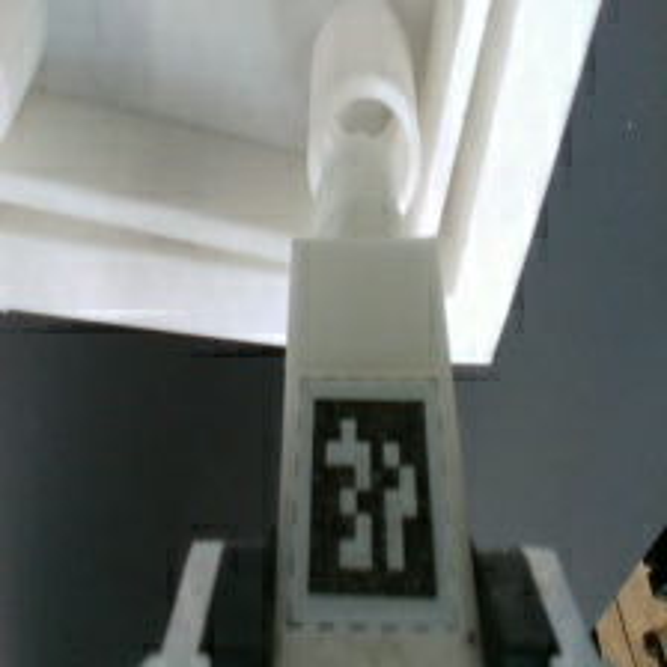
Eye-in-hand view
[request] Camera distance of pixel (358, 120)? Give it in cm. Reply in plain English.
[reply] The camera is 15.9 centimetres from pixel (358, 120).
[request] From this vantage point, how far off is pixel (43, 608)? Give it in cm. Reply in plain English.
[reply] 32.8 centimetres, roughly.
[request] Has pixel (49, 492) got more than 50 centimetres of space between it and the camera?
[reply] no
